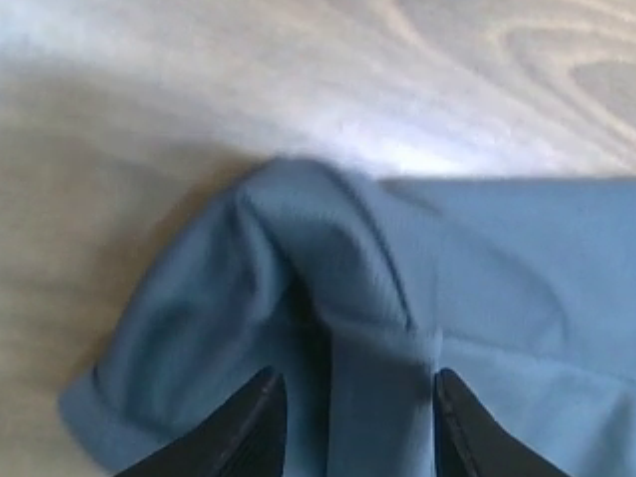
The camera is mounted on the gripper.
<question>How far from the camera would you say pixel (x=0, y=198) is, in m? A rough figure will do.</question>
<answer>About 0.17 m.</answer>
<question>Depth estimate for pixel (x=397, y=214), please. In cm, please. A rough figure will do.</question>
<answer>About 19 cm.</answer>
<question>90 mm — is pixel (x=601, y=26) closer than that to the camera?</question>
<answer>No.</answer>
